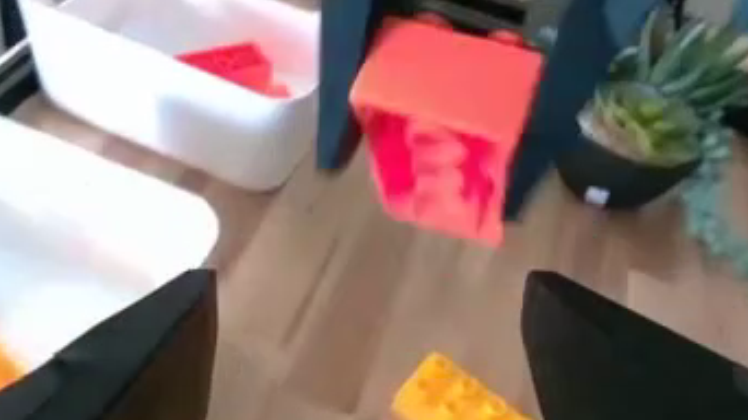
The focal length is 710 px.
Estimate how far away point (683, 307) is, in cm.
44.0
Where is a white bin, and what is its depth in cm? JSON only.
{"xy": [154, 12], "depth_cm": 55.4}
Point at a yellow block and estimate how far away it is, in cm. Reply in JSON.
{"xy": [447, 405], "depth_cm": 34.1}
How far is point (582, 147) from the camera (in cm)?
46.5
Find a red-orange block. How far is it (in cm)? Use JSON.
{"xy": [447, 82], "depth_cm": 12.6}
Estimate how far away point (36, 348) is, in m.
0.347
